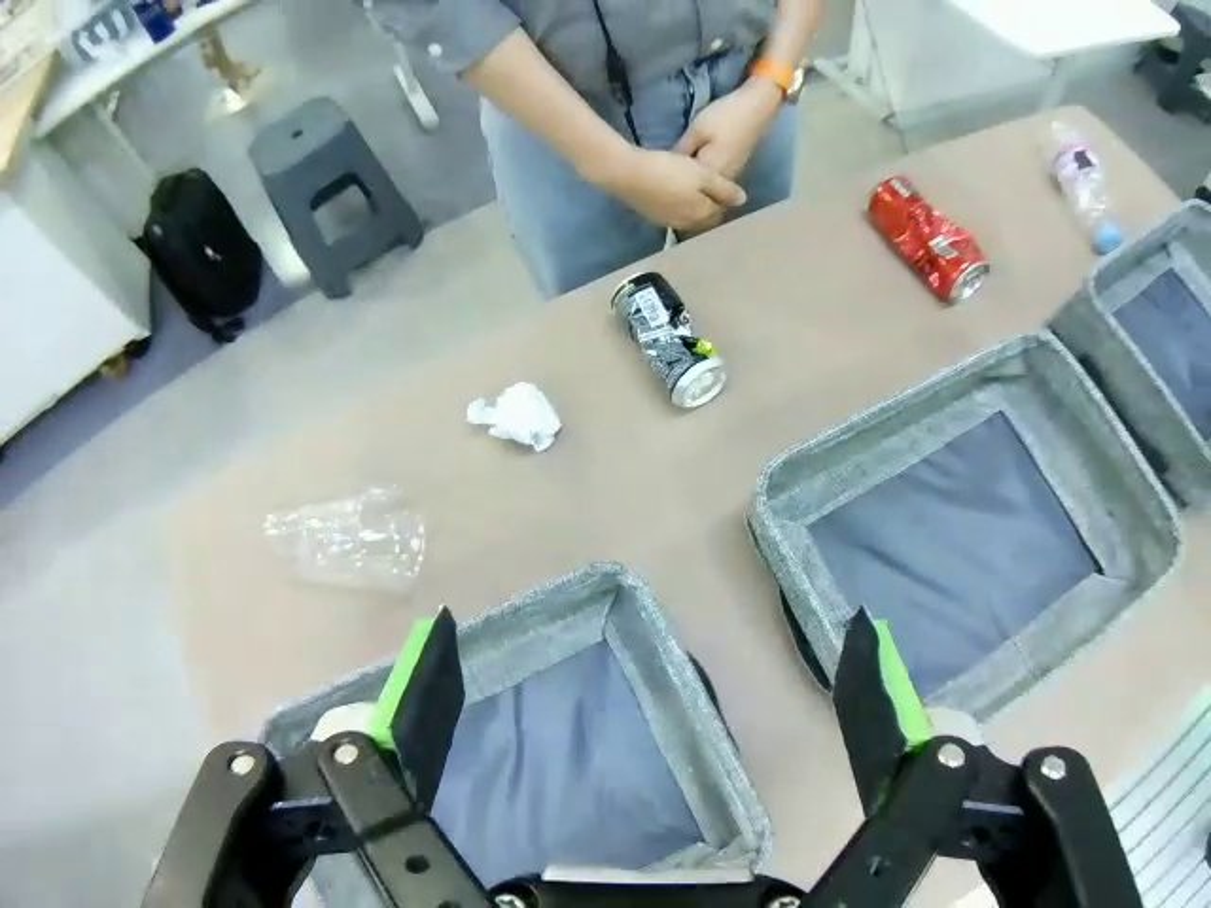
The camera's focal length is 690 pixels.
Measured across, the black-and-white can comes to five centimetres.
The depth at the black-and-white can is fifty-three centimetres.
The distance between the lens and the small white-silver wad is fifty-two centimetres.
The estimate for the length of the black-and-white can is twelve centimetres.
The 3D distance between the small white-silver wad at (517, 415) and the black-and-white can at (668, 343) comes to thirteen centimetres.
